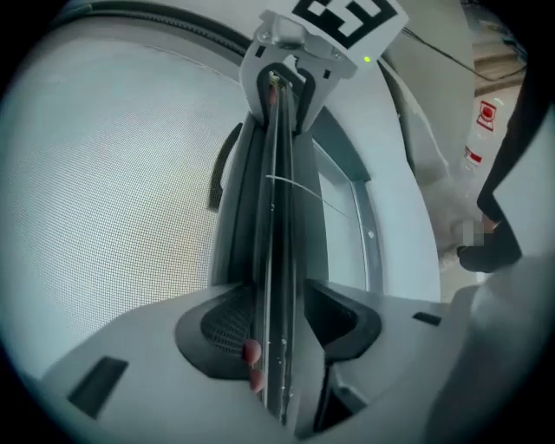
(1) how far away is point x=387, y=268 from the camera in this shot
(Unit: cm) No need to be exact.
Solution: 52
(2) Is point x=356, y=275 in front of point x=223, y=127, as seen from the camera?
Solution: Nope
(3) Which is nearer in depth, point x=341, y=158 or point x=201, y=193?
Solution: point x=201, y=193
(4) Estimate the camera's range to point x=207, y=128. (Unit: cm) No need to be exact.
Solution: 18
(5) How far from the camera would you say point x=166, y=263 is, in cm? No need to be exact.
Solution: 11
